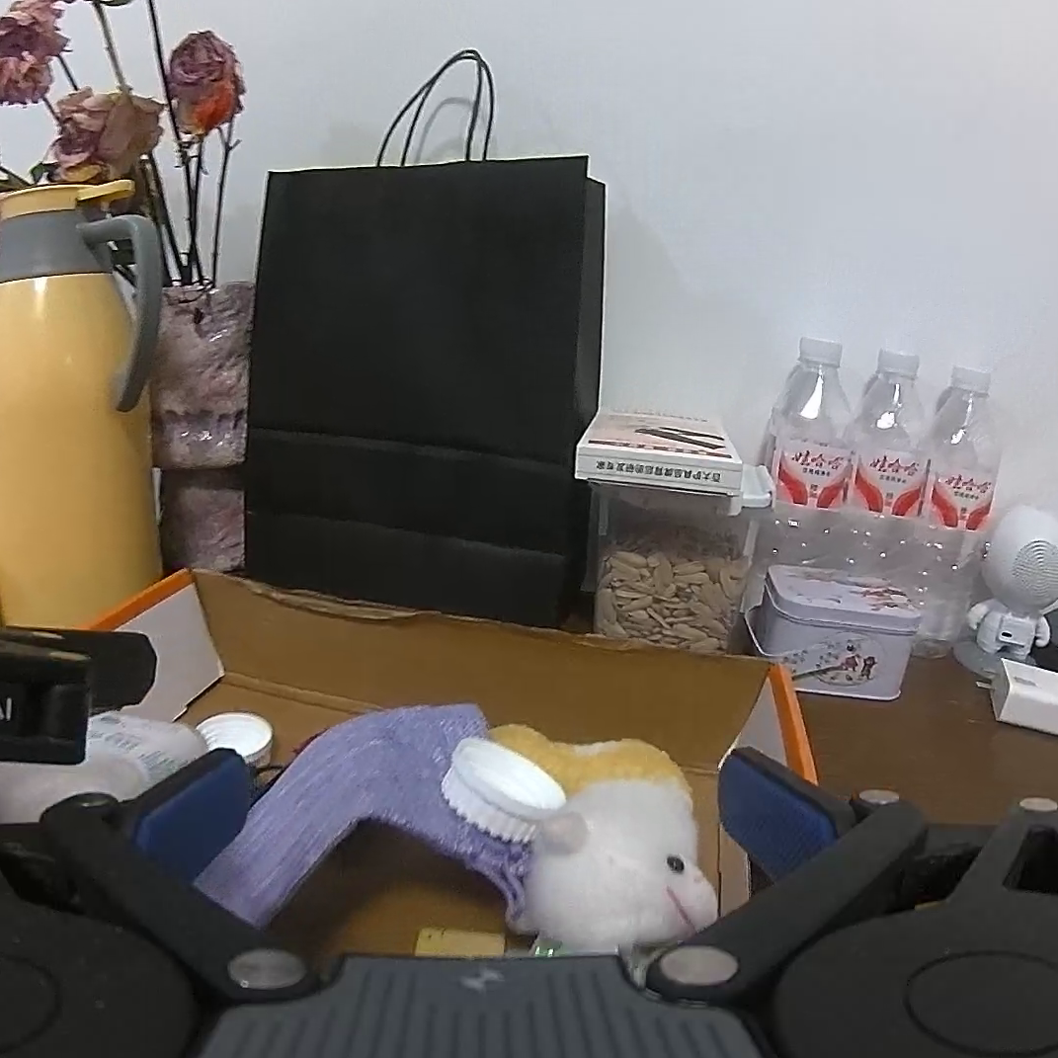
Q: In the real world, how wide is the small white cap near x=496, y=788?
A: 1.4in.
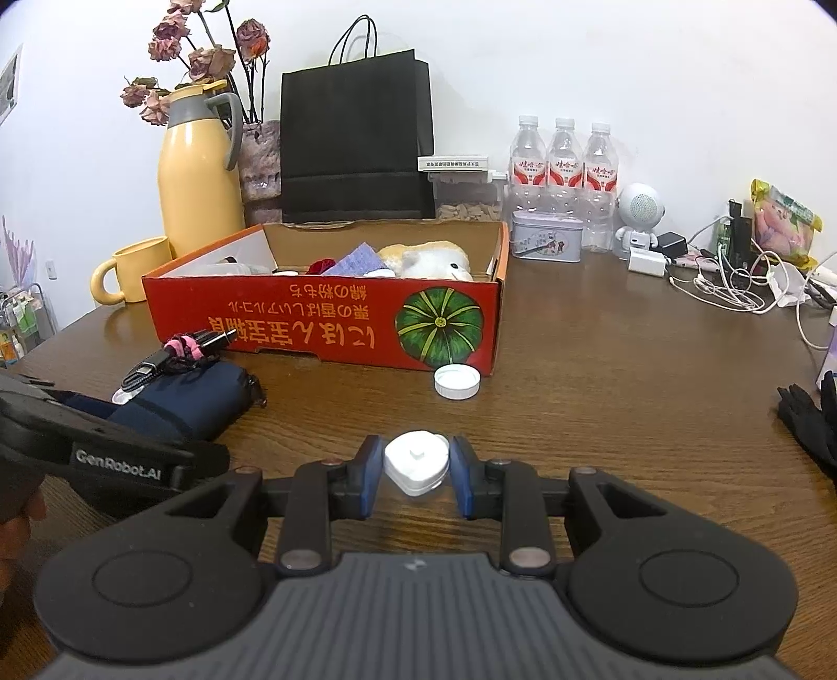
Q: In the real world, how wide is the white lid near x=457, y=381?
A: 1.2in.
